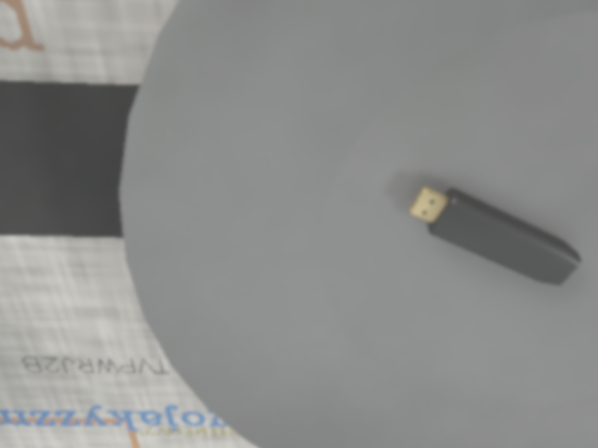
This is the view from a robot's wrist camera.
the plug at (496, 234) depth value (inches):
6.6
camera proximity the spot at (564, 37) vs the spot at (324, 383):
spot at (564, 37)
depth to the spot at (469, 439) (inches):
8.6
which farther the spot at (421, 57) or the spot at (108, 245):
spot at (108, 245)
